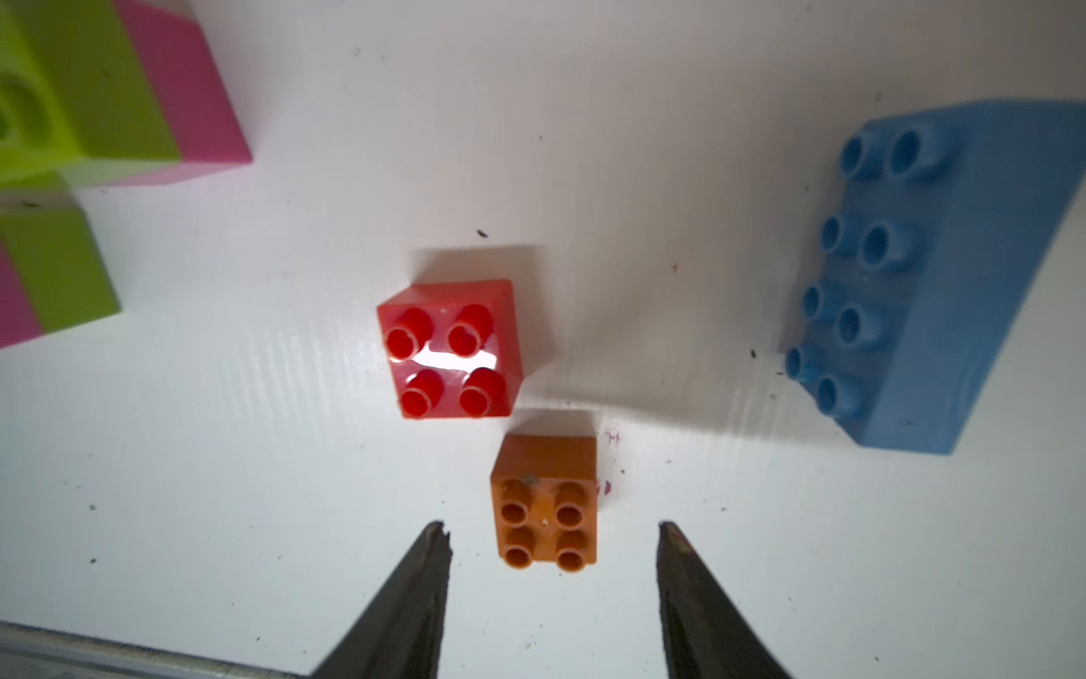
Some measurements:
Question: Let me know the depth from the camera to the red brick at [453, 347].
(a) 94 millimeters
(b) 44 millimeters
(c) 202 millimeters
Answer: (a)

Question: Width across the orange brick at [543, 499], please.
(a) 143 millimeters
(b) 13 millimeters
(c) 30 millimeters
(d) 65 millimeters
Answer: (c)

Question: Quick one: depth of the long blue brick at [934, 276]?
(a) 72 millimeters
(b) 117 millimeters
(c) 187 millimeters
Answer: (a)

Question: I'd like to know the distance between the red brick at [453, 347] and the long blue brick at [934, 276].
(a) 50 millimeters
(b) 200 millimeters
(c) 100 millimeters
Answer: (c)

